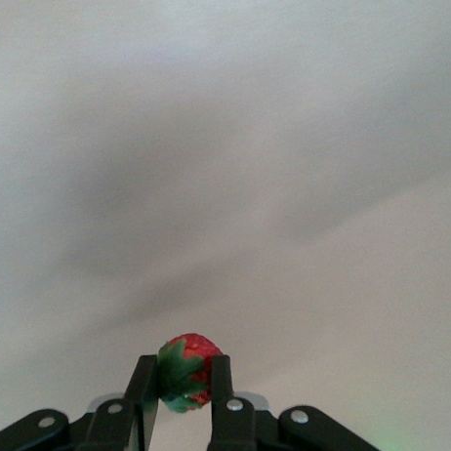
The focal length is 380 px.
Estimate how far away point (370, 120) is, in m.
0.224
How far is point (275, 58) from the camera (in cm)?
20.6
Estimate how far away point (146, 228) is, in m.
0.252
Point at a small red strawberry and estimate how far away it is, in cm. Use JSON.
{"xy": [184, 360], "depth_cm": 15.6}
